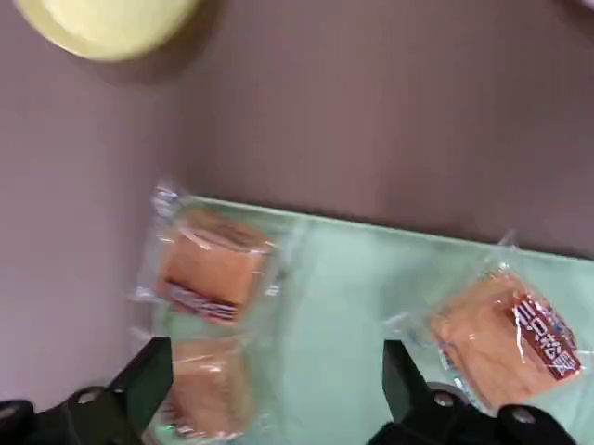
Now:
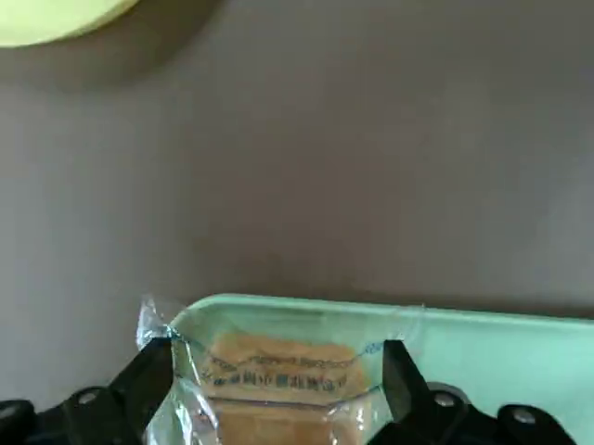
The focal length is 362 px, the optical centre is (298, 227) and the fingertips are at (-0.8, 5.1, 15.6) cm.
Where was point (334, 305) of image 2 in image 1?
[256, 207]
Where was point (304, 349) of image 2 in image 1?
[233, 224]
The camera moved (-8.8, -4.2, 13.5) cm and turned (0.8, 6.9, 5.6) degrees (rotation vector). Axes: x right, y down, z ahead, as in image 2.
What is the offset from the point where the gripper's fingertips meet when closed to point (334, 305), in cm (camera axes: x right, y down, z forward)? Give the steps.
Match in image 1: (256, 207)
Lens distortion: small
Without the rotation = (256, 207) rotated by (-0.8, -6.9, -5.6) degrees = (210, 218)
Shift in x = 210 - 334 = -124 px
Pixels from centre = 210 - 298 = -88 px
Depth = (focal length · move right - pixels from centre · move ahead) / shift = (362 · (-8.8) - (-88) · 13.5) / (-124) = (-3185.6 - (-1188)) / (-124) = -1997.6 / (-124) = 16.1 cm
Right of the camera = (x - centre x) · depth / focal length = (334 - 298) · 16.1 / 362 = 1.6 cm
Down from the camera = (y - centre y) · depth / focal length = (305 - 227) · 16.1 / 362 = 3.5 cm
Offset = (right, down, depth) - fingertips = (1.6, 3.5, 16.1) - (-0.8, 5.1, 15.6) = (2.4, -1.6, 0.5) cm
Between the fingers? maybe
